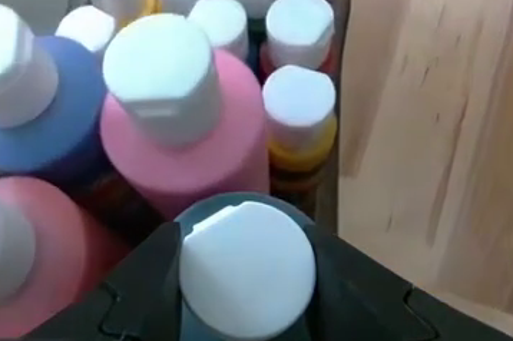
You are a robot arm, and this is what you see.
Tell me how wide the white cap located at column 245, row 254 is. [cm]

Around 2.5 centimetres.

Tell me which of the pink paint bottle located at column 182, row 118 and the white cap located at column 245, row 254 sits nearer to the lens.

The white cap.

